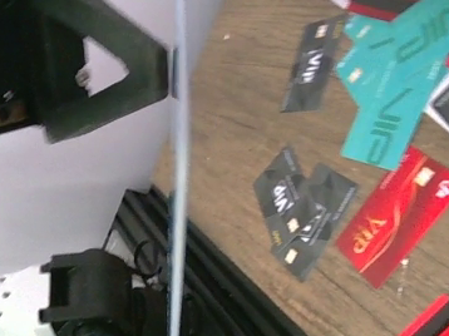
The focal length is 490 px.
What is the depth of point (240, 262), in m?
0.460
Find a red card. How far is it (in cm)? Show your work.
Location: (413, 194)
Edges: (355, 265), (439, 163)
Size in pixels = √((439 - 355)² + (265 - 163)²) = 132 px
True size ≈ 8.5 cm
Distance = focal length × true size / size in pixels = 490 × 8.5 / 132 = 31.6 cm
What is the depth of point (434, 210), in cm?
29.9
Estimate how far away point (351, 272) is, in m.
0.343
